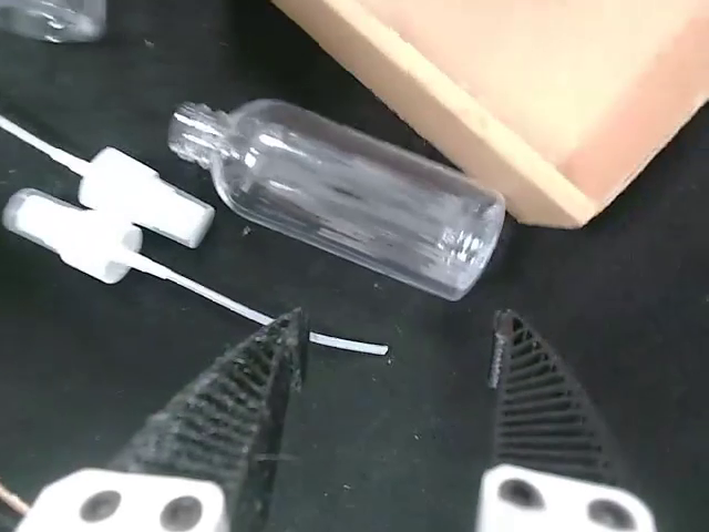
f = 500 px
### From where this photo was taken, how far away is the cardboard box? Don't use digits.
nineteen centimetres

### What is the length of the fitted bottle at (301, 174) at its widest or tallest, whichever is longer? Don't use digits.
eleven centimetres

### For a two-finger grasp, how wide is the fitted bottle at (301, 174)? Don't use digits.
four centimetres

